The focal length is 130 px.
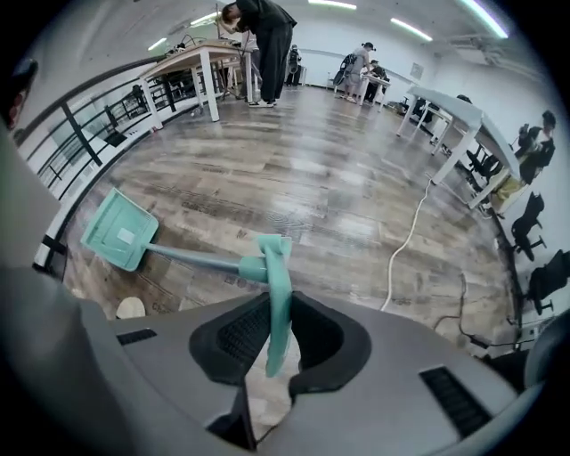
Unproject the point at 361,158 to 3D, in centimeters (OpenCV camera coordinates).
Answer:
(54.0, -45.7, 78.7)

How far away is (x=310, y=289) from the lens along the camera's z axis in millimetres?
380

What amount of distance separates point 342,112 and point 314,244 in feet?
6.841

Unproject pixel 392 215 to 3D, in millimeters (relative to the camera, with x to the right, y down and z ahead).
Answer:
(532, -43, 543)

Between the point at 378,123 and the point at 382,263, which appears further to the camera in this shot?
the point at 378,123

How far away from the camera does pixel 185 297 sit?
0.336 metres

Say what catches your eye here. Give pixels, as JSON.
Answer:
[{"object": "pan", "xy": [118, 230]}]

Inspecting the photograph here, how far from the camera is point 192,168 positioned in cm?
64.3

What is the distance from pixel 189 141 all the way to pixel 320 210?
111.8 cm

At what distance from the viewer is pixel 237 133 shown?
884 mm

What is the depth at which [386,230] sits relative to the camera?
50.0 centimetres

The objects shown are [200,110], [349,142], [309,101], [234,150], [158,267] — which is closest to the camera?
[158,267]

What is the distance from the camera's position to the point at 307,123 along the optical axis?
1.058 m

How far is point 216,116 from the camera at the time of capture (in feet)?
3.386

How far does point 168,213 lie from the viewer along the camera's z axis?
48.5 cm

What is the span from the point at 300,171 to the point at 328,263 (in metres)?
0.462

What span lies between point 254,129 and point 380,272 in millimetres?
1203

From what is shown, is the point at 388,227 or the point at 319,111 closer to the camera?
the point at 388,227
